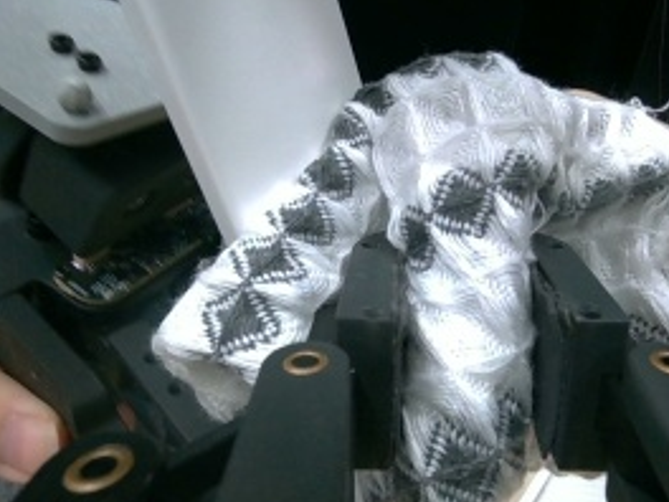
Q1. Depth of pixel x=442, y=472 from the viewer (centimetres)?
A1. 7.9 centimetres.

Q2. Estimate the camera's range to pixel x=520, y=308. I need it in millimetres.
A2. It's about 81 millimetres away.

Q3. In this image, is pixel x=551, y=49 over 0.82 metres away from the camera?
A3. yes

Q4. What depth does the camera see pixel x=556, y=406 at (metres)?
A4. Somewhere near 0.074 metres.

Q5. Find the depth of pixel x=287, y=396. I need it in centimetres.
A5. Approximately 6.4 centimetres.

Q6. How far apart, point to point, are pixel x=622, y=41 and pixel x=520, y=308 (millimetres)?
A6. It comes to 1673 millimetres.

